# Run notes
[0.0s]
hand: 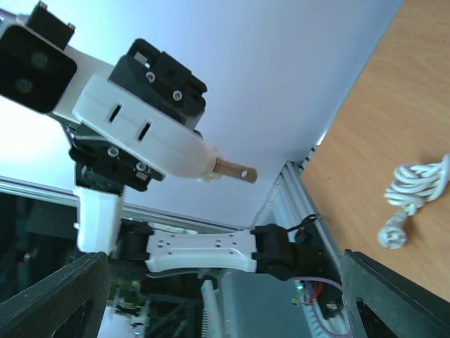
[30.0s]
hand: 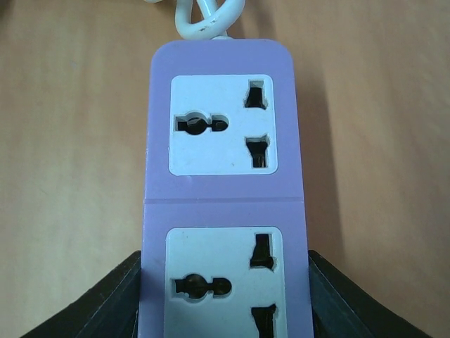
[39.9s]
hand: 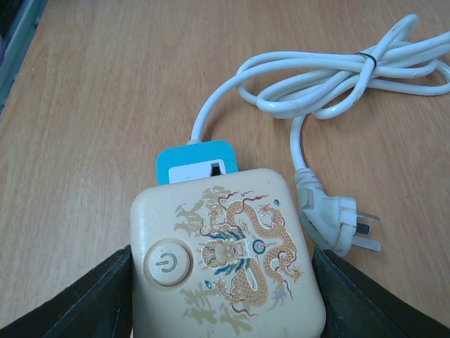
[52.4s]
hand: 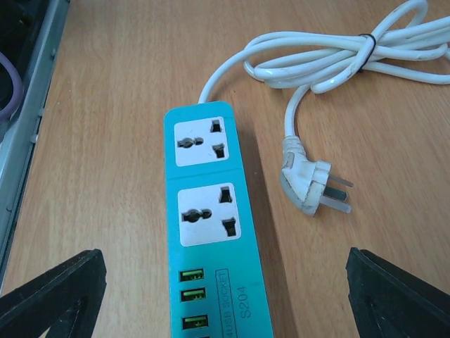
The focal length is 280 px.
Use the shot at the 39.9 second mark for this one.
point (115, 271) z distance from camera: 3.0 in
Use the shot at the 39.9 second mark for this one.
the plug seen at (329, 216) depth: 6.0 in
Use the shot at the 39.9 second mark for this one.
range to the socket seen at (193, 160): 6.6 in
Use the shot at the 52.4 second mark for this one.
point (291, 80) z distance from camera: 8.0 in
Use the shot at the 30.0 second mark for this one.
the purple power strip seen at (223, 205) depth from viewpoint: 3.1 in
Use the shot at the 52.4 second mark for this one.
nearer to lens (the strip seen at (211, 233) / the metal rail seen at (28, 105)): the strip
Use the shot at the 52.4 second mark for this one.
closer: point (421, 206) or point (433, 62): point (421, 206)
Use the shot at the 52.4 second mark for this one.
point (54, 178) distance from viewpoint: 8.4 in
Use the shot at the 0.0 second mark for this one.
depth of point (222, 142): 29.1 in
